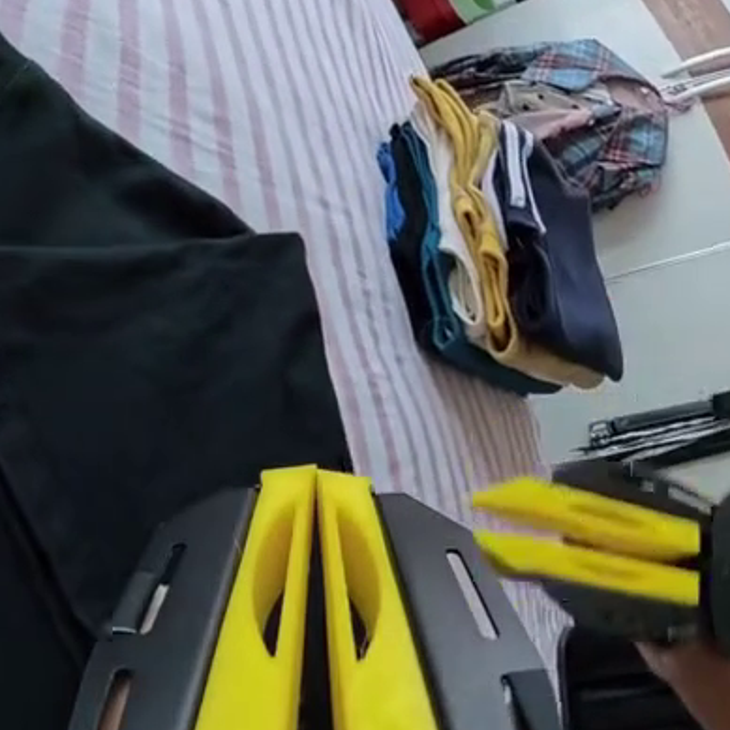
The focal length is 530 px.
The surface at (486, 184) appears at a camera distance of 45.8cm.
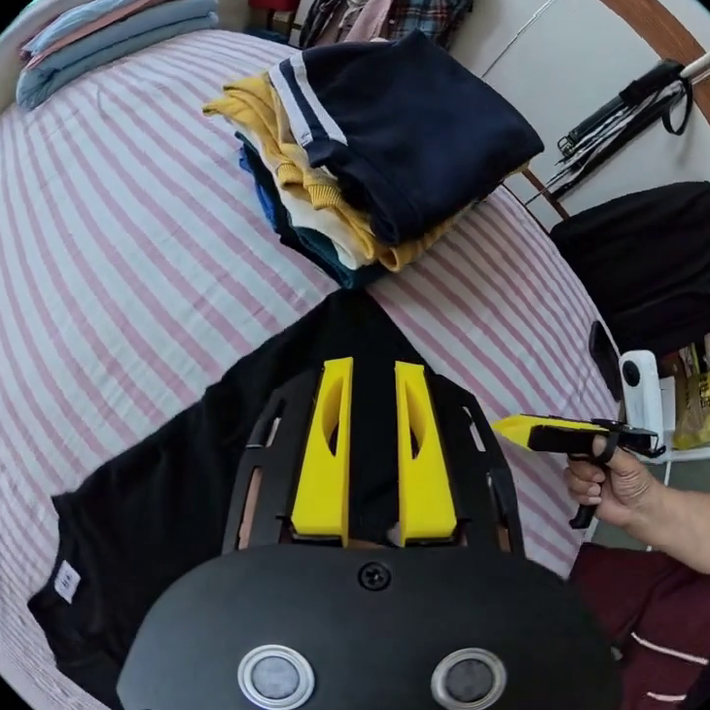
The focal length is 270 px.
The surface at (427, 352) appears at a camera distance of 27.0cm.
